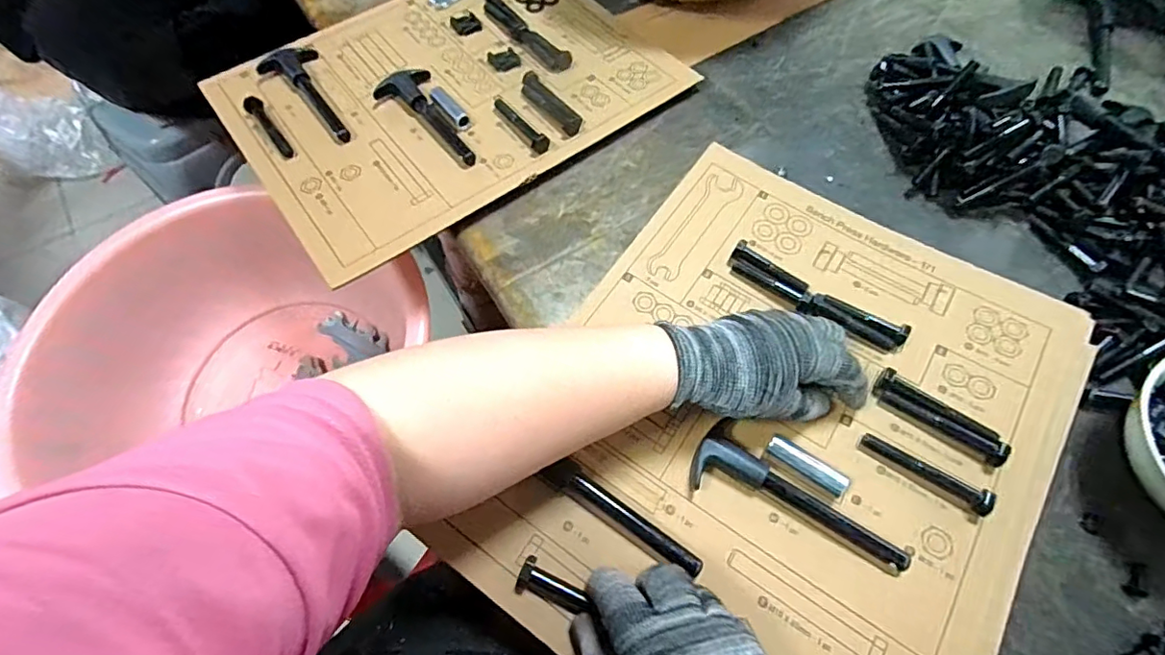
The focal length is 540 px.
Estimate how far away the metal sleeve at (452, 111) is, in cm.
49.5
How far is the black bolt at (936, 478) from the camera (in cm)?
33.3
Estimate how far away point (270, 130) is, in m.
0.478
